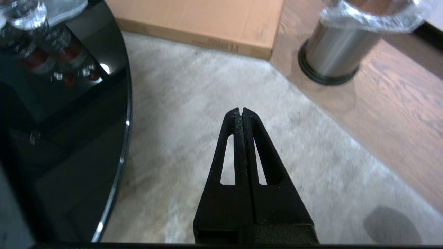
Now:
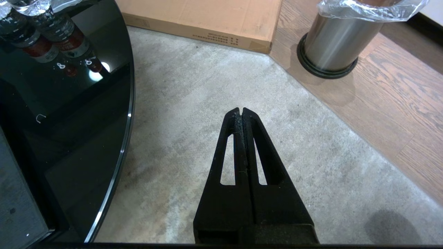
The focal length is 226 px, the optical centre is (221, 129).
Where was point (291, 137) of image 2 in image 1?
[292, 145]
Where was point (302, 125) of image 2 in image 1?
[303, 134]
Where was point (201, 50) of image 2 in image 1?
[200, 56]
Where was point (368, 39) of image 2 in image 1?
[369, 48]
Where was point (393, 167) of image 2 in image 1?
[395, 176]
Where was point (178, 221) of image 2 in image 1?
[177, 231]
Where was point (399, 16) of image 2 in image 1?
[401, 25]
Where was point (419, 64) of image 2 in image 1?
[421, 71]
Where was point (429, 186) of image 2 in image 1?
[432, 197]
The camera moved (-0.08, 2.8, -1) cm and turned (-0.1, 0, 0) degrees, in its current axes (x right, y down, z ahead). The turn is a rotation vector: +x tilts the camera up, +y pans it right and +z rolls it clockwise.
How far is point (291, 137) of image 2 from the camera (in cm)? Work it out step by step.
Match in image 1: (292, 145)
Lens distortion: small
With the camera's turn undone = (292, 145) rotated by (0.1, 0, 0) degrees = (292, 145)
Shift in y = 145 - 137 = 8 px, too small to triangulate
Estimated depth ≈ 76.7 cm
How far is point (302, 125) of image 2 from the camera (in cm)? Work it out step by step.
Match in image 1: (303, 134)
Lens distortion: small
With the camera's turn undone = (303, 134) rotated by (0.1, 0, 0) degrees = (303, 134)
Shift in y = 134 - 125 = 9 px, too small to triangulate
Estimated depth ≈ 78.0 cm
